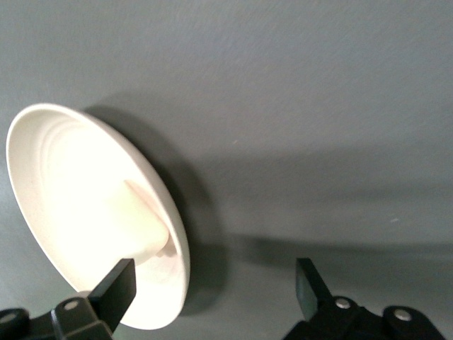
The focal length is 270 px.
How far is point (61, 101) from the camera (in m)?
0.217
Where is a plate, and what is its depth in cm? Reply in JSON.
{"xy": [64, 178], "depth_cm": 24.5}
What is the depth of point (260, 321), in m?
0.204
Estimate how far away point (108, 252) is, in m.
0.258
